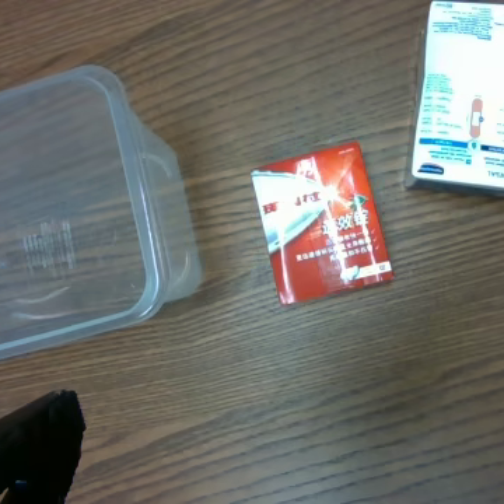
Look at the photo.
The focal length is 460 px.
Vertical misalignment, gripper frame, to the white box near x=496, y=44: how much and which way?
A) down by 7.1cm B) up by 7.1cm
Answer:
B)
Check whether the white box lies right of the TCP.
A) Yes B) No
Answer:
A)
Distance between end-effector fingertips and the red packet?
A) 18.4cm B) 8.4cm C) 3.8cm
Answer:
A)
Depth to the white box, please.
A) 26.3cm B) 42.2cm
Answer:
A)
